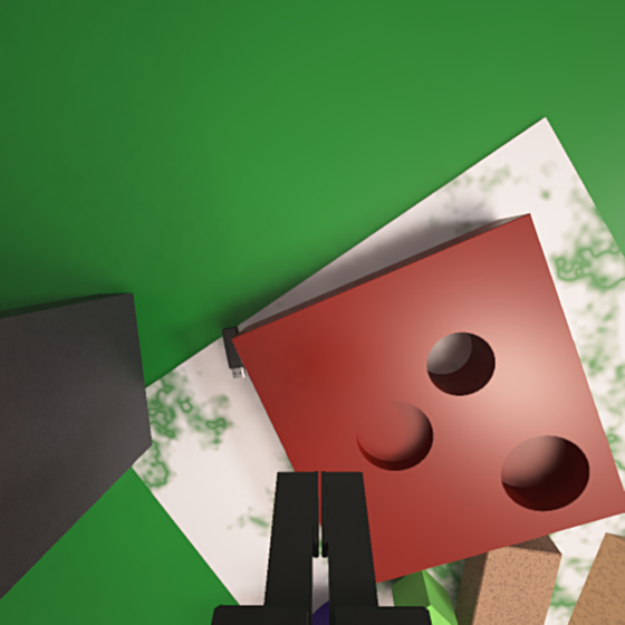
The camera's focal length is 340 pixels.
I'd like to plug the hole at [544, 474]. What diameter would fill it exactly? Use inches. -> Around 1.8 inches.
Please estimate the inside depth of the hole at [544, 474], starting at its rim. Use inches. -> Around 0.8 inches.
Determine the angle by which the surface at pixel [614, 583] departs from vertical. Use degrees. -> Around 55 deg.
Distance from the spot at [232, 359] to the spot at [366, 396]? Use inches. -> Around 3.5 inches.
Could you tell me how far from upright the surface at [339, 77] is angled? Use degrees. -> Around 90 deg.
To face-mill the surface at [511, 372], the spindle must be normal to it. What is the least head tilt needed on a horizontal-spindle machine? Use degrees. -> Around 90 deg.
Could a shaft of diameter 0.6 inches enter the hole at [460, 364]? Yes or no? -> Yes.
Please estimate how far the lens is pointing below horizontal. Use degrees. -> Around 79 deg.
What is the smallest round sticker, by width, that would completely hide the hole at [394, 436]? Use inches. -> Around 1.7 inches.
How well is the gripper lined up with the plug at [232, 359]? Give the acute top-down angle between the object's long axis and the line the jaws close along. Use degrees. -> Around 82 deg.
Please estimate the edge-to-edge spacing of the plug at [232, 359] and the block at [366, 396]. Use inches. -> Around 0.2 inches.
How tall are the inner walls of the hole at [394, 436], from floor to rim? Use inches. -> Around 0.4 inches.
